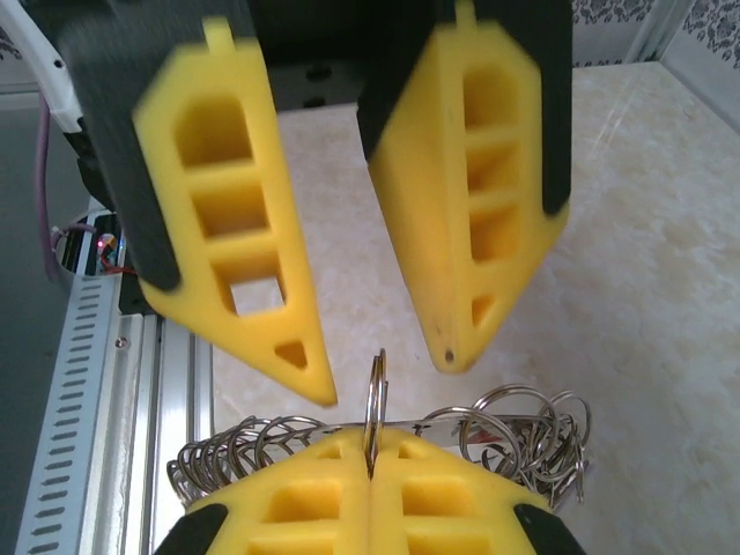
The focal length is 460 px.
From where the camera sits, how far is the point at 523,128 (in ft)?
0.26

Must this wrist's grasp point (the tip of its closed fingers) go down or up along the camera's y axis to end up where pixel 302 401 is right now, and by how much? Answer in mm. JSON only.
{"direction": "down", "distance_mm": 62}

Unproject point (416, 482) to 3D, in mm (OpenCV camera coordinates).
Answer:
(7, 31, 70)

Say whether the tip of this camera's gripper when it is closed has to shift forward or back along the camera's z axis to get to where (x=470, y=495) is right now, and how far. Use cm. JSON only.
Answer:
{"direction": "back", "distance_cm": 2.5}

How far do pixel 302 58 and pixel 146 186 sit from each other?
5.8 centimetres

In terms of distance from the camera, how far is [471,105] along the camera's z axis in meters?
0.09

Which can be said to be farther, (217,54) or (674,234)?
(674,234)

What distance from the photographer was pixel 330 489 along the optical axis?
0.231 ft

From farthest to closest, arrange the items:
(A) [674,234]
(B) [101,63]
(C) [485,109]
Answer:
(A) [674,234] > (C) [485,109] > (B) [101,63]

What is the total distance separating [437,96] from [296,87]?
5.2cm

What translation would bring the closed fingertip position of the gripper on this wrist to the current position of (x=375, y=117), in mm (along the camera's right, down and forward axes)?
(1, -77, 21)

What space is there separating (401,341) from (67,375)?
0.928ft

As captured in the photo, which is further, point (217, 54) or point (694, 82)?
point (694, 82)

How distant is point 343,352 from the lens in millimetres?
398

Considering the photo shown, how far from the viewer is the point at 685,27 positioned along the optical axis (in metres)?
0.72

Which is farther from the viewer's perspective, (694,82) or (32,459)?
(694,82)

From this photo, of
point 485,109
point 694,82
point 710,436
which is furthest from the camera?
point 694,82

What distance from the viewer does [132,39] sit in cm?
6.2

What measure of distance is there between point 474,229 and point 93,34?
74 mm

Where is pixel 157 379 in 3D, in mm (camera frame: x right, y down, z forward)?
(-178, 81, 378)

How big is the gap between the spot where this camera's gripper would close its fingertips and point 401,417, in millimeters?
284

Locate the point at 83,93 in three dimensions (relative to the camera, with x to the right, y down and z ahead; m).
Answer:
(-0.040, -0.026, 0.062)

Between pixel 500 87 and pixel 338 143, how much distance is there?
1.677 ft

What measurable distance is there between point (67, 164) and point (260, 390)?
1.246 ft

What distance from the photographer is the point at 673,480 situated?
34.5 cm

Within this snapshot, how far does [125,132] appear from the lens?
0.07 metres

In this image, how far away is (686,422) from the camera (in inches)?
14.67
